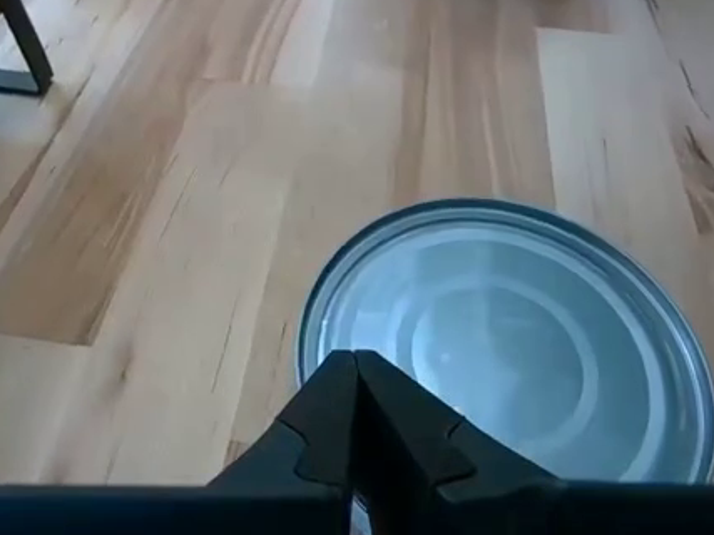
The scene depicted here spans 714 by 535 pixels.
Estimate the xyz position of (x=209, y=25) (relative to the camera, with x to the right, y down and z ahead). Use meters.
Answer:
(-0.058, -0.094, 0.210)

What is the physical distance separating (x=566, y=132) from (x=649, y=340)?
0.08 meters

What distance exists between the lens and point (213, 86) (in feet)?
0.63

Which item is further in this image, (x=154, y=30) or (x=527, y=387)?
(x=154, y=30)

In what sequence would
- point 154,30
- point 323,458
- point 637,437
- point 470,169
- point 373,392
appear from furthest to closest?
point 154,30
point 470,169
point 637,437
point 373,392
point 323,458

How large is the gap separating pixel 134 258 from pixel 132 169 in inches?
1.36

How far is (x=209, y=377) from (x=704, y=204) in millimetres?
158

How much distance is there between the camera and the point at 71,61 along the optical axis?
0.636ft

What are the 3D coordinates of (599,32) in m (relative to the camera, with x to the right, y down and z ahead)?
(0.094, -0.091, 0.222)

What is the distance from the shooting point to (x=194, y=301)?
5.70 inches

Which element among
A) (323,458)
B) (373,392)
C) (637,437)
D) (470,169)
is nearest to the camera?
(323,458)

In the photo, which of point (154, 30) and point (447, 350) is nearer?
point (447, 350)

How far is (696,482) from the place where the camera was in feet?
0.41

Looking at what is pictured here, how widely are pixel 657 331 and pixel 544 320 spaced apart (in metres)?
0.03

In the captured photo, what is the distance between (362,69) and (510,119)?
56 millimetres

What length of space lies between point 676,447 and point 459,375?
5.1 cm

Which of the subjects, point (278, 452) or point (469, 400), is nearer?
point (278, 452)

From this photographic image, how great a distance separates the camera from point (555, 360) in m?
0.14

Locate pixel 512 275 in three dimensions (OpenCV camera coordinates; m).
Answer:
(0.042, 0.002, 0.151)

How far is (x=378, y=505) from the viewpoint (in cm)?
8.3

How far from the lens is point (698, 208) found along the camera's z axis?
0.577ft

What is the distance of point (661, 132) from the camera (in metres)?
0.19

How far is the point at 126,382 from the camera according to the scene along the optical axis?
0.429 ft
